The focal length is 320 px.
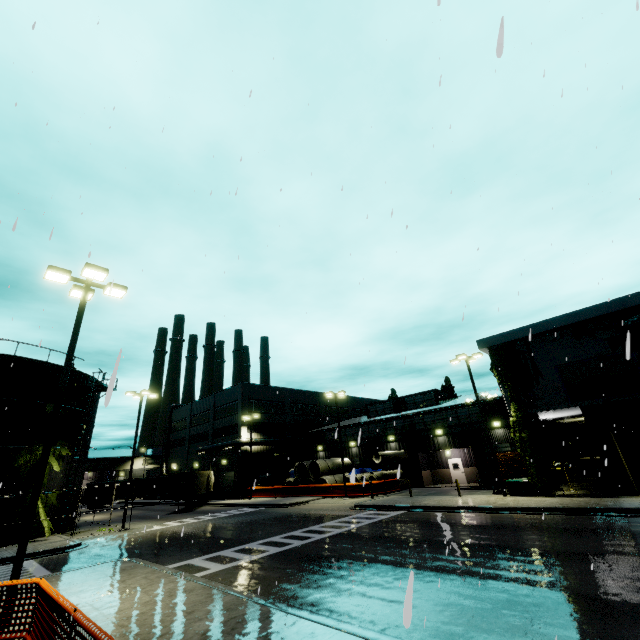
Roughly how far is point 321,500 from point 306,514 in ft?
26.3

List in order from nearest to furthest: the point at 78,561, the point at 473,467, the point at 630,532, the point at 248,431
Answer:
the point at 630,532 → the point at 78,561 → the point at 473,467 → the point at 248,431

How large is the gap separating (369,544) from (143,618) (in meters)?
9.02

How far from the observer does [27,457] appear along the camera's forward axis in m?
22.5

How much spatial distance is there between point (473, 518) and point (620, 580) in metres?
9.82

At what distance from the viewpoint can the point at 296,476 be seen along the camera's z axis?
40.3 m

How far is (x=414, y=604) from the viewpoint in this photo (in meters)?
7.71

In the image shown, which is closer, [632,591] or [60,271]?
[632,591]

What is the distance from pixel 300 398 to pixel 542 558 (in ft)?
150

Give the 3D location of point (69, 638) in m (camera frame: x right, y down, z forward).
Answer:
(-4.02, 5.12, 5.14)

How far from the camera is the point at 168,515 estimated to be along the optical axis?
3156cm

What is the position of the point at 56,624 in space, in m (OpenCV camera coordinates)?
(-4.82, 5.57, 5.86)

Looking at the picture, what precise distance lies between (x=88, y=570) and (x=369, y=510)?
55.0 feet

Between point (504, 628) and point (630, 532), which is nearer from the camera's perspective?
point (504, 628)

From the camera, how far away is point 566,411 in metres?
22.6

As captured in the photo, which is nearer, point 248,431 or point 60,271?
point 60,271

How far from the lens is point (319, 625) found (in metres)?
6.54

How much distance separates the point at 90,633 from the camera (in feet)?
15.0

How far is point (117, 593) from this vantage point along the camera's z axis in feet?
31.4

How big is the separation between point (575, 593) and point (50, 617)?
11317 mm

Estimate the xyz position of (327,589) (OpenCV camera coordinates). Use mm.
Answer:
(214, 7692, 9133)

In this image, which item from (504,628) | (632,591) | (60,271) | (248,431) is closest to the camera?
(504,628)

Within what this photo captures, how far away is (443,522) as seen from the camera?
54.5 ft
